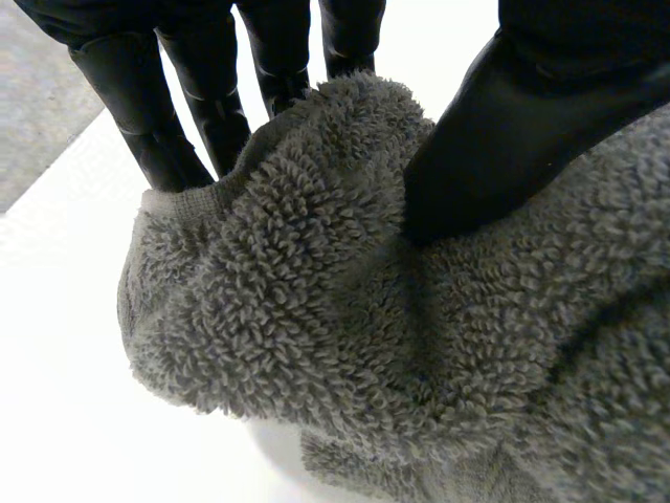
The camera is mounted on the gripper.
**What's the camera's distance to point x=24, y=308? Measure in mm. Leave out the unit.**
354

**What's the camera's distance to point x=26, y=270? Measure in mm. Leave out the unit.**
389

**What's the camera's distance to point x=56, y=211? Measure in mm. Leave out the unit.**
441

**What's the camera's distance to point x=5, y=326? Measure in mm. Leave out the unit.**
348

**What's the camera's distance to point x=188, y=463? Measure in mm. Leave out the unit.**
254

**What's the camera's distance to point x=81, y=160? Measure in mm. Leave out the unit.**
484

